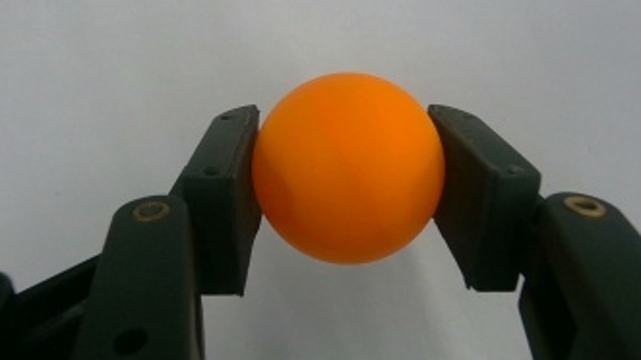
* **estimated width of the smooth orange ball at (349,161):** 4.2 cm
